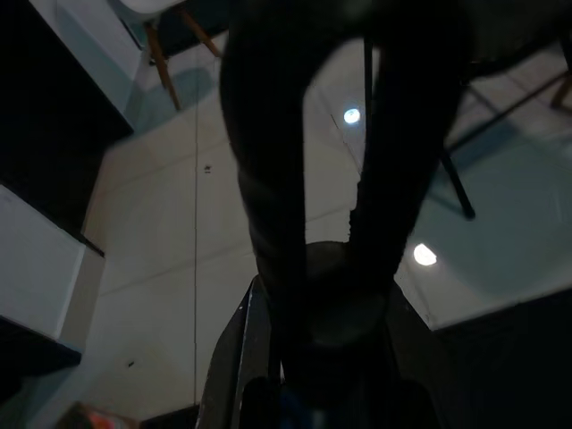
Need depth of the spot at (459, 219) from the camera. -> 88.0 cm
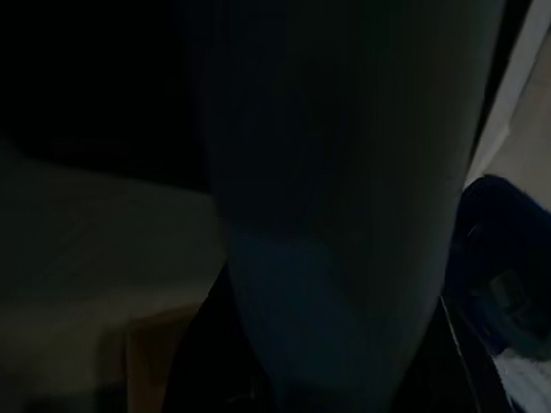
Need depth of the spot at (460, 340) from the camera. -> 6.6 cm
